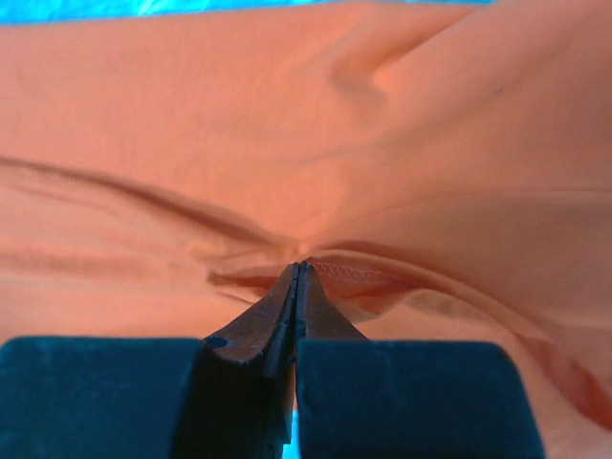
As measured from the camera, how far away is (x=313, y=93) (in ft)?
0.51

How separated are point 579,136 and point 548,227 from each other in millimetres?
36

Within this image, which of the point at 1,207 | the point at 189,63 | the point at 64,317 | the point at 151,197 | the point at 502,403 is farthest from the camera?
the point at 64,317

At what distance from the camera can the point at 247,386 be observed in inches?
1.92

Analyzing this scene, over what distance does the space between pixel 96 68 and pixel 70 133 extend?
38 mm

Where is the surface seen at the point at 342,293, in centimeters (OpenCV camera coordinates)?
(1.4, 3.2, 18.3)

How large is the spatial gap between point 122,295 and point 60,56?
0.422 ft

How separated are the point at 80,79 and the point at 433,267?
0.617ft

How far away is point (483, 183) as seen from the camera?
152mm

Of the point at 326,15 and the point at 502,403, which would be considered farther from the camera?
the point at 326,15

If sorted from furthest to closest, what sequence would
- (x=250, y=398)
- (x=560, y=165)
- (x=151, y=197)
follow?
1. (x=151, y=197)
2. (x=560, y=165)
3. (x=250, y=398)

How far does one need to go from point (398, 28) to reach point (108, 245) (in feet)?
0.60

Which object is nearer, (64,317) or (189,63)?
(189,63)

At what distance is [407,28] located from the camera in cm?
13.9

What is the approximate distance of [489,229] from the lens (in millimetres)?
157

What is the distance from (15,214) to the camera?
0.22 m

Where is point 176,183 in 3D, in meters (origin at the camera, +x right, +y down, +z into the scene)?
(-0.068, -0.022, 0.185)

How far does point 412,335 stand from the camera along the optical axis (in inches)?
7.14

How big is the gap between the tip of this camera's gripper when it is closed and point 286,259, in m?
0.04

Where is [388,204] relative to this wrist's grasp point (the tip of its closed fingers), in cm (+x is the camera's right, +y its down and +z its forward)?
(3.8, -2.9, 1.6)

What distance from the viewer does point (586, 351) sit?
16.3 cm

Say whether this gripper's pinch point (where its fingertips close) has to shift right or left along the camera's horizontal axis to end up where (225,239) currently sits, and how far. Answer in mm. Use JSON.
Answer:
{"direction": "left", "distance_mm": 40}

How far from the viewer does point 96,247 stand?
0.694ft

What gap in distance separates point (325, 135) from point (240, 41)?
0.05m

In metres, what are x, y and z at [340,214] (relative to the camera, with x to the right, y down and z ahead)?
(0.012, -0.006, 0.171)

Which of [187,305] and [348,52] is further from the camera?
[187,305]

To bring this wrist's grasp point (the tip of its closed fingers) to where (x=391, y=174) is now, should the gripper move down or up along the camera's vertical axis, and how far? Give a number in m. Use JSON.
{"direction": "up", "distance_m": 0.041}
